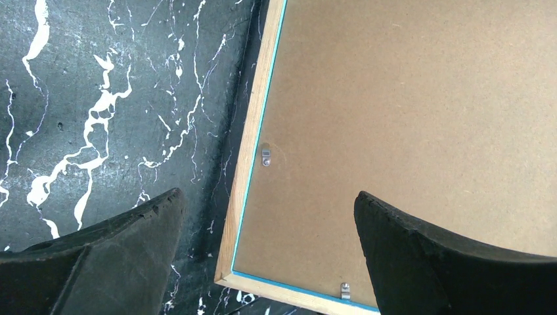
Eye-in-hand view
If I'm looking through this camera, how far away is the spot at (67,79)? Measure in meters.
0.181 m.
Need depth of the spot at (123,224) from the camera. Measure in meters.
0.094 m.
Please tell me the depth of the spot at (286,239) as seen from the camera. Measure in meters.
0.275 m.
